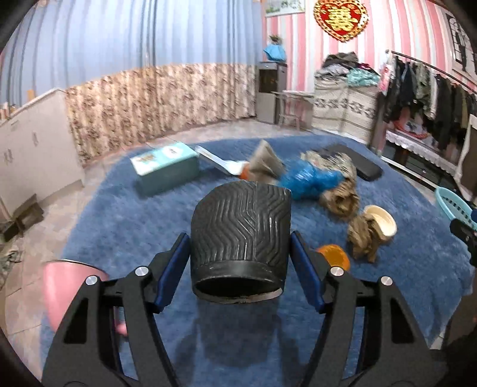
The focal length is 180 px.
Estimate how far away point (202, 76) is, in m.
2.192
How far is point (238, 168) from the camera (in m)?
0.354
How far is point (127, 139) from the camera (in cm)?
190.4
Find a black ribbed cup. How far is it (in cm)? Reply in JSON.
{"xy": [241, 235], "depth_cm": 9.9}
